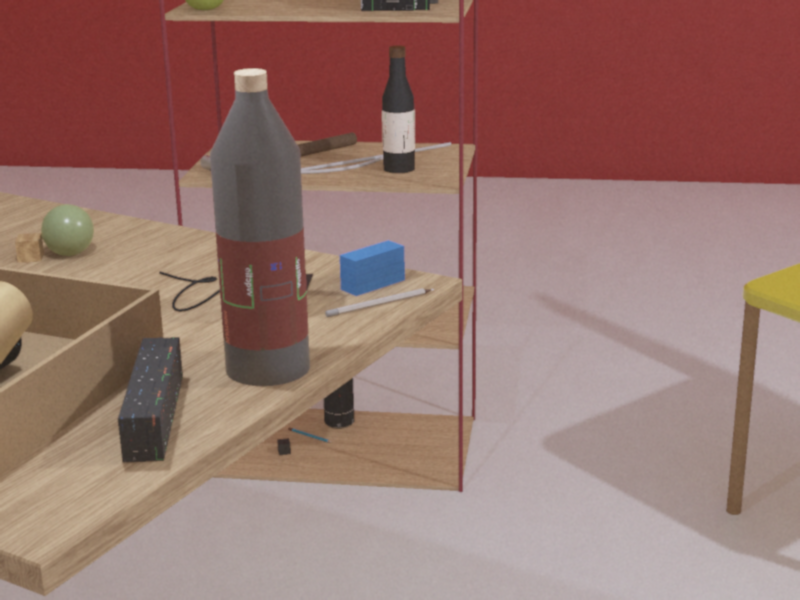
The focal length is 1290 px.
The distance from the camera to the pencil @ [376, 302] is 4.9 feet.
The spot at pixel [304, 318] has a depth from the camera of 4.3 feet.
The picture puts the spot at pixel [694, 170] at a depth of 14.6 feet.
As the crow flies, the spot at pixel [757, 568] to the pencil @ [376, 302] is 3.7 feet.
